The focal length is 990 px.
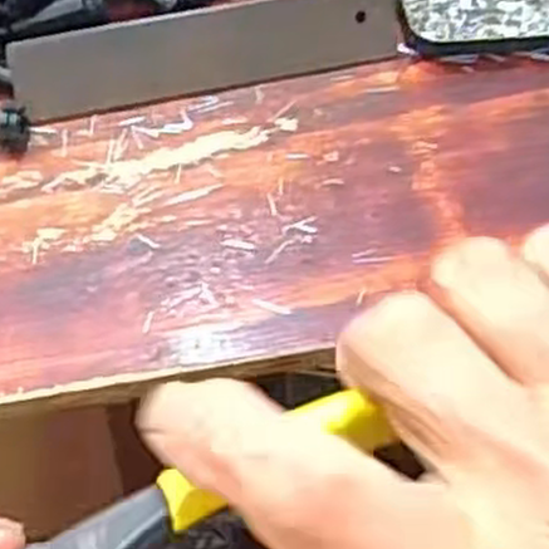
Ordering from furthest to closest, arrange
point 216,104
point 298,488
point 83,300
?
point 216,104 > point 83,300 > point 298,488

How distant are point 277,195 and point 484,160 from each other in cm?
9.3

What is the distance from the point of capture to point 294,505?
16.1 cm

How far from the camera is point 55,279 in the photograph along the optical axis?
39.8 centimetres

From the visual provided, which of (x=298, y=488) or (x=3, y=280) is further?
(x=3, y=280)

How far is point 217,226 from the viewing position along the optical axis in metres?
0.411

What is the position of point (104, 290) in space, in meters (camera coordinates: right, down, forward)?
(-0.068, 0.007, 0.394)

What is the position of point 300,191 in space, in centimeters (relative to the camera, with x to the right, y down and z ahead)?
(1.1, -3.5, 42.3)

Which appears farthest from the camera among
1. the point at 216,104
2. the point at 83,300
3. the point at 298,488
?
the point at 216,104

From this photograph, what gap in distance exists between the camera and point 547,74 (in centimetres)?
46.6

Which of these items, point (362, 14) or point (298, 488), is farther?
point (362, 14)

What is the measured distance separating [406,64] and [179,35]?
106 mm

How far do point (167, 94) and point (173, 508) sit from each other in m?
0.295

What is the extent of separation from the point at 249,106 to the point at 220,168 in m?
0.040

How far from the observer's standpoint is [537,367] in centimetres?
17.8

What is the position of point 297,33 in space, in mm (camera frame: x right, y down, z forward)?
(10, -111, 461)

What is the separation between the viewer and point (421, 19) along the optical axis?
47.4cm

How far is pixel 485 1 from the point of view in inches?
19.10

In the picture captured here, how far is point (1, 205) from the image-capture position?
1.369 feet

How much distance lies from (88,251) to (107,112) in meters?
0.076

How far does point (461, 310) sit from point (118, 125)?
28.4cm

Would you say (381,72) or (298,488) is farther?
(381,72)

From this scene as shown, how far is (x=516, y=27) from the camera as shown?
474 mm
